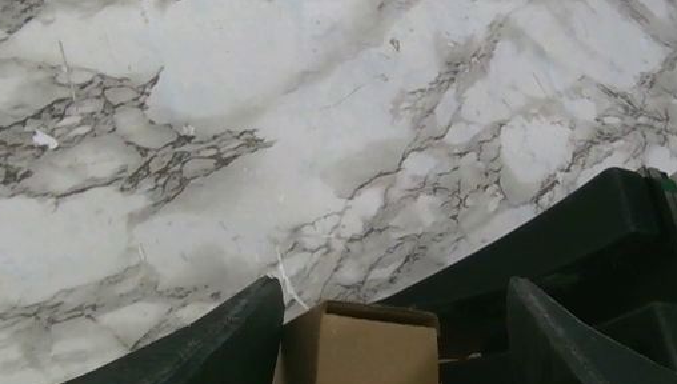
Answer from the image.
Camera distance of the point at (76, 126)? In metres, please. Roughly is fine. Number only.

0.25

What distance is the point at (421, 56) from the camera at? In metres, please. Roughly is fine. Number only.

0.34

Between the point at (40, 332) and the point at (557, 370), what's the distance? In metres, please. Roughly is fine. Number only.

0.20

